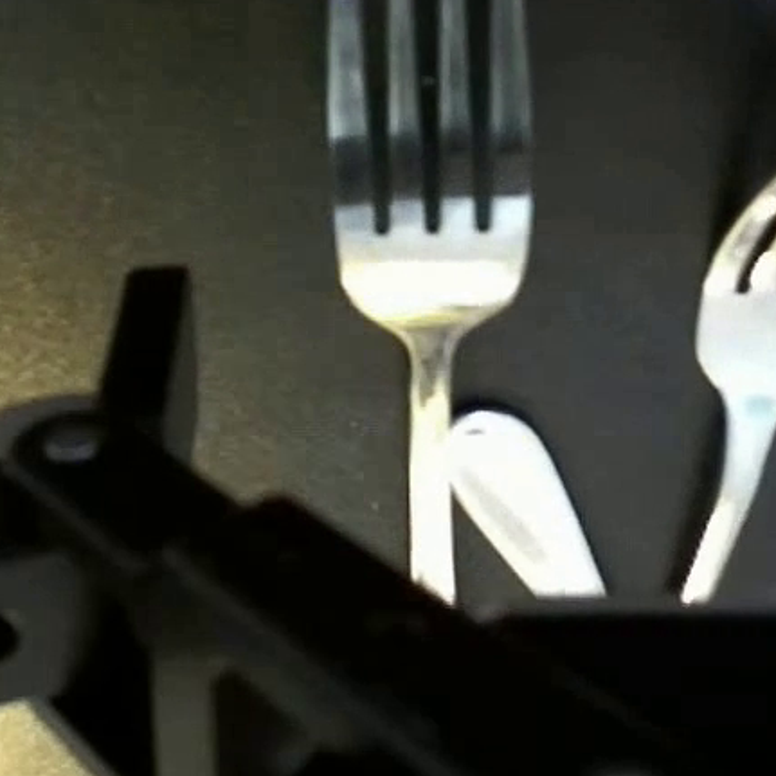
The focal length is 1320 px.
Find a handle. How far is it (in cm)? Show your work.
Location: (528, 506)
Endpoints: (477, 529), (567, 487)
Span in pixels = sqrt((567 - 477)^2 + (529 - 487)^2) = 99 px
Real span ≈ 1.7 cm
Depth = focal length * real span / span in pixels = 1320 * 1.7 / 99 = 22.7 cm
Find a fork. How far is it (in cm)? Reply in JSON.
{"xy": [433, 269], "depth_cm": 17.7}
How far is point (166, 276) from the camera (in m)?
0.152
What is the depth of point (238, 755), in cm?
10.0
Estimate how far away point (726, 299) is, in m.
0.199
